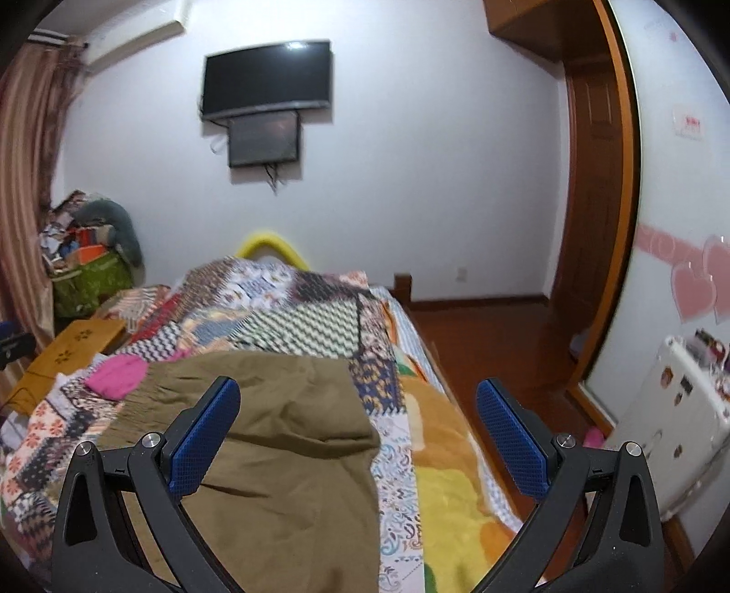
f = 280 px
Kindly provide the distance between the pants at (x=278, y=438) and the bedspread at (x=402, y=456). Tell me briefly. -> Around 6.2 in.
Kindly provide the distance between the spot at pixel (x=500, y=253) and the spot at pixel (x=561, y=182). Tell me briefly. -> Around 32.1 in.
Kindly provide the distance between the spot at pixel (x=216, y=301) and the spot at pixel (x=321, y=534). Tell me briefly. -> Around 25.8 in.
Kindly provide the distance between the spot at pixel (x=331, y=402) and the spot at pixel (x=393, y=259). Tell me briefly. -> Around 57.1 in.
is the spot at pixel (x=216, y=301) nearer to camera compared to the bedspread at (x=402, y=456)
True or false? -> False.
What's the depth to the pants at (x=278, y=438)? Tell me briefly. -> 12.4 in, roughly.
Tell me how far into the scene the spot at pixel (x=393, y=259) sits, measured from the camera. Tell me briefly. -> Maybe 68.2 in.
How far into the scene is the spot at pixel (x=500, y=253), counting from the camera? Tell me briefly. -> 71.1 in from the camera.
